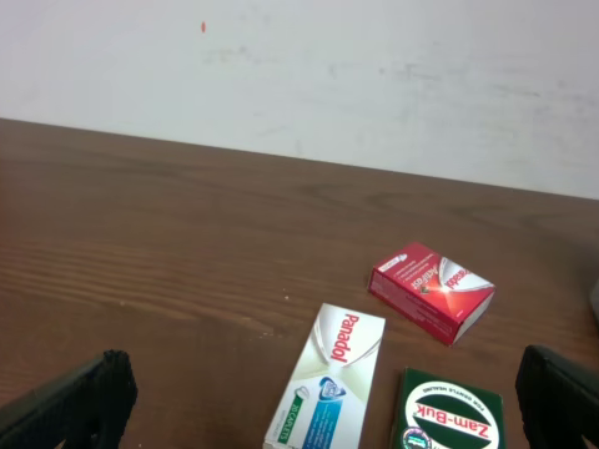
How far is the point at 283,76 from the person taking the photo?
21.78 inches

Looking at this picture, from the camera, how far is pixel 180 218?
448mm

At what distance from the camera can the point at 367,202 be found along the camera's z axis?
1.693 feet

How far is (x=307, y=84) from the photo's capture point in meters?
0.55

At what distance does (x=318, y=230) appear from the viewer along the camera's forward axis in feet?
1.49

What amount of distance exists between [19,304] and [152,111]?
1.187 ft

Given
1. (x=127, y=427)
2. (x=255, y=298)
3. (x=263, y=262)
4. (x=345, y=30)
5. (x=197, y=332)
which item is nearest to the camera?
(x=127, y=427)

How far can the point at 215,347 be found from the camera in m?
0.30

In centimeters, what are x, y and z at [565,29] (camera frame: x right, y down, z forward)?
(32.7, -24.0, 48.0)

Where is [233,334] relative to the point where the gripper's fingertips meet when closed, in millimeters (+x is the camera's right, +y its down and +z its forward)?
(-54, 52, 222)

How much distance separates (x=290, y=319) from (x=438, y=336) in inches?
4.82

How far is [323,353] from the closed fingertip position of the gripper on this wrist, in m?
0.19

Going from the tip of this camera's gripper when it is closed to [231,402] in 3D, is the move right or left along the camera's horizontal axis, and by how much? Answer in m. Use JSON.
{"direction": "left", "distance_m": 0.048}

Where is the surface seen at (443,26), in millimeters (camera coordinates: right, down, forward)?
(180, -247, 496)

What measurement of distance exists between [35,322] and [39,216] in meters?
0.16

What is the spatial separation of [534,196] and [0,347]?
0.64 m

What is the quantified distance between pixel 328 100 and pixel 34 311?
421mm

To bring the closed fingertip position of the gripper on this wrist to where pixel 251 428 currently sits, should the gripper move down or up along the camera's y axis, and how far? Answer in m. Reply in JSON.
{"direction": "down", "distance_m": 0.094}

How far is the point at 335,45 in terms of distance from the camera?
52.4 centimetres

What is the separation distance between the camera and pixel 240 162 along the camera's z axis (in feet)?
1.92

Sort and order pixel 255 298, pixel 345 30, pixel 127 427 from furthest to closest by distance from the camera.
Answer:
pixel 345 30 → pixel 255 298 → pixel 127 427

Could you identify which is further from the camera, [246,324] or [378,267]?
[378,267]

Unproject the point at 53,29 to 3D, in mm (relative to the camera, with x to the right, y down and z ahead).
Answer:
(-334, -265, 559)

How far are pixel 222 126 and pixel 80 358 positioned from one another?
398mm

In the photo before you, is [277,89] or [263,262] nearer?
[263,262]

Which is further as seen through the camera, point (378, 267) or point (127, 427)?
point (378, 267)

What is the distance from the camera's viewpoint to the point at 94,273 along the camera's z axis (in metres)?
0.36
